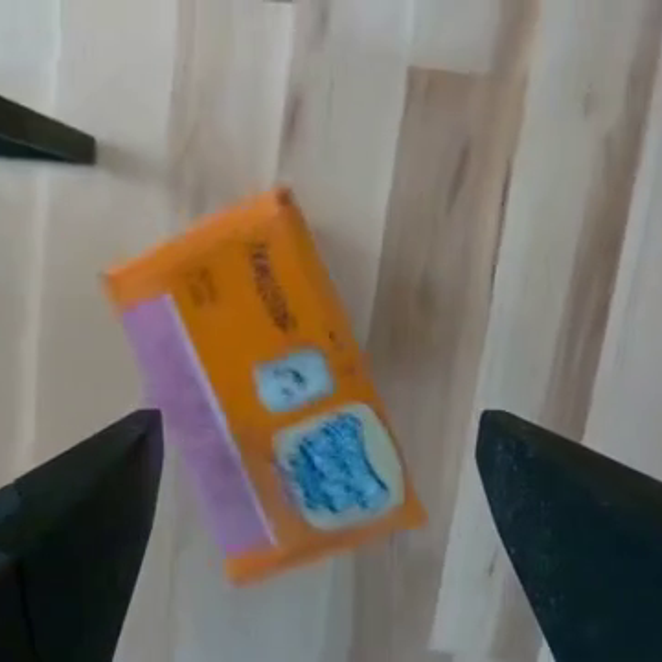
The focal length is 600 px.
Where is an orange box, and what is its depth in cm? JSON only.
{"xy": [260, 388], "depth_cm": 11.4}
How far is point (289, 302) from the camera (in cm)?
11.1
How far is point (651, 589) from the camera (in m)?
0.066
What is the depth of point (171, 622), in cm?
25.9
